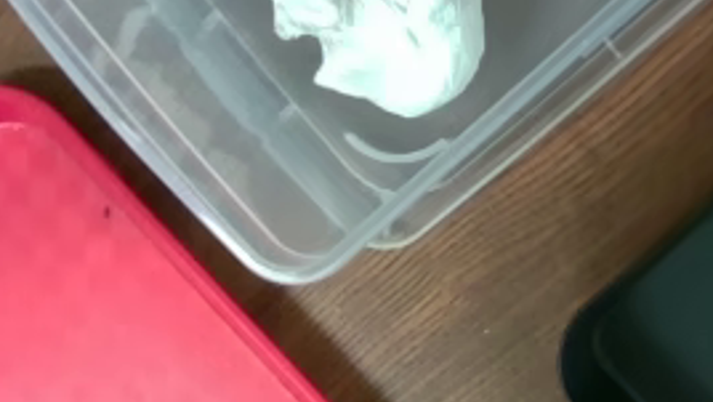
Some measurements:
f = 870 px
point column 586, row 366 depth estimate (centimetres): 31.1
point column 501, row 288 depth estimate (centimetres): 32.1
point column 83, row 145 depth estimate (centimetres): 36.1
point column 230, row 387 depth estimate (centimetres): 35.5
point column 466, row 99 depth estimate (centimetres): 31.7
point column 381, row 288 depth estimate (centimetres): 33.5
